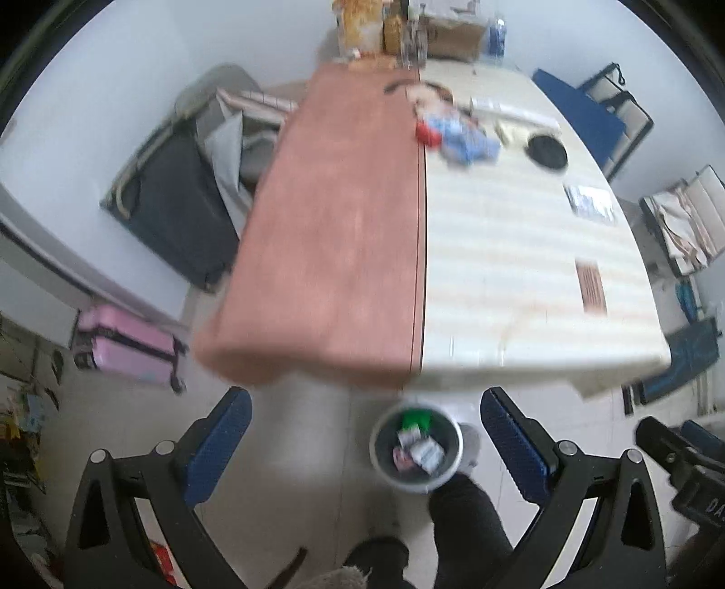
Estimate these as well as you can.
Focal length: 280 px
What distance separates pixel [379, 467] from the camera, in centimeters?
About 63.7 centimeters.
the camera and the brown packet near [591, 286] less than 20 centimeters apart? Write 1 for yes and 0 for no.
0
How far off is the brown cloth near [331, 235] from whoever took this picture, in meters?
That's 0.346 meters.
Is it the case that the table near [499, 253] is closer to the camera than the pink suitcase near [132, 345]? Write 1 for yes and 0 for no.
1
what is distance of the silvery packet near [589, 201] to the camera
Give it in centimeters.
Approximately 34.2 centimeters.
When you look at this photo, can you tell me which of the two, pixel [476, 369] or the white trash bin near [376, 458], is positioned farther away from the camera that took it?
It's the white trash bin near [376, 458].
